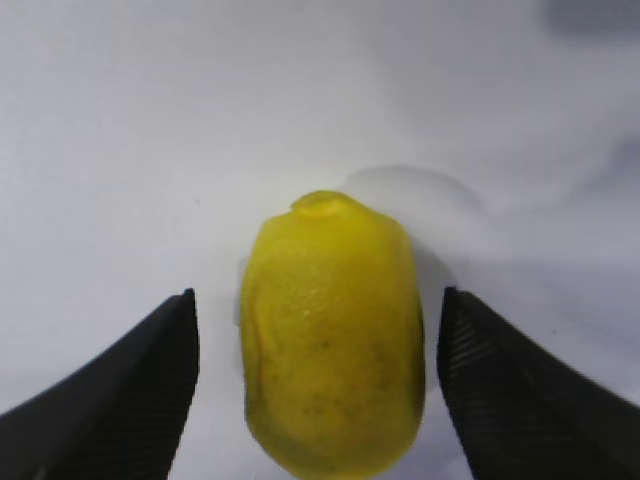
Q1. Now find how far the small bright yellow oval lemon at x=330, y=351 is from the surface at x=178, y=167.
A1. 6.7 cm

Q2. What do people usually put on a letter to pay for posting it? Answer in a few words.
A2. A postage stamp

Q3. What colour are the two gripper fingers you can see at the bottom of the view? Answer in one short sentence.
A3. The gripper fingers are black.

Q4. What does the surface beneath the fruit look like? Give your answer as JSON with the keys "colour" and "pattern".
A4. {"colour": "white", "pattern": "plain"}

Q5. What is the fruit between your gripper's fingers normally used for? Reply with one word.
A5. Food

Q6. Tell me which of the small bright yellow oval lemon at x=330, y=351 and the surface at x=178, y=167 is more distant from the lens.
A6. The surface at x=178, y=167

